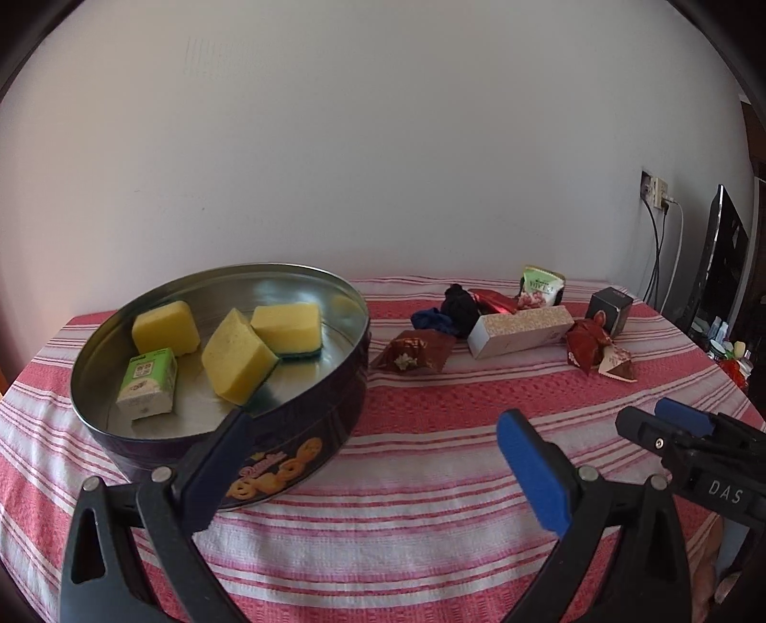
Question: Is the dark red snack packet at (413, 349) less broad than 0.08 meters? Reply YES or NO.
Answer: YES

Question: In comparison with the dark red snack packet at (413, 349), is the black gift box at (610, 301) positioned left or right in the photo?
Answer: Right

